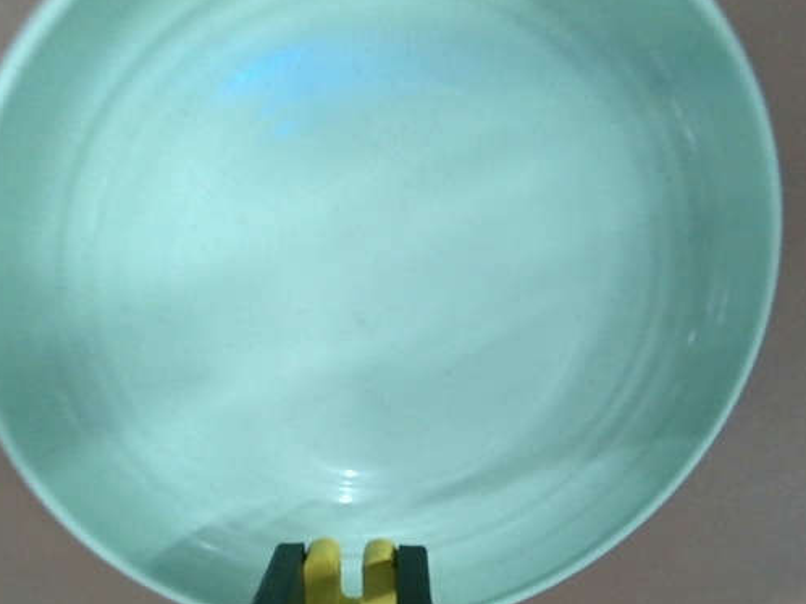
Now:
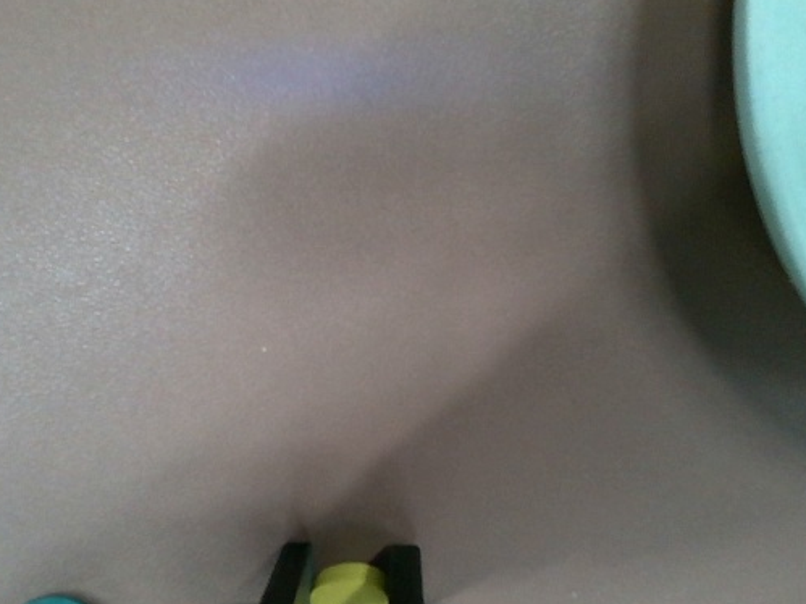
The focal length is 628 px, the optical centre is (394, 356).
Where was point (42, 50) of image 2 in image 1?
out of view
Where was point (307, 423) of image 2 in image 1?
out of view
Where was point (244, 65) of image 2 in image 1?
out of view
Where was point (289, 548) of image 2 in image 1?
on the gripper
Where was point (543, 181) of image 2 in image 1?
out of view
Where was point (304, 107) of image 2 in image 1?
out of view
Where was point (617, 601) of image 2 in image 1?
out of view
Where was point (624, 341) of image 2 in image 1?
out of view
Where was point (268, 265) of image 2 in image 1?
out of view
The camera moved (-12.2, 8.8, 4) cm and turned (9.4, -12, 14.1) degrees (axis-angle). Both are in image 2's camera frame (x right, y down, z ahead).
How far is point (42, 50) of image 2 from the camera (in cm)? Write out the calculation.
Match in image 1: out of view, so can't triangulate
Depth by eye: about 12.7 cm
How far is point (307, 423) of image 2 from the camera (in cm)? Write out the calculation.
Match in image 1: out of view, so can't triangulate
Depth by eye: about 14.9 cm
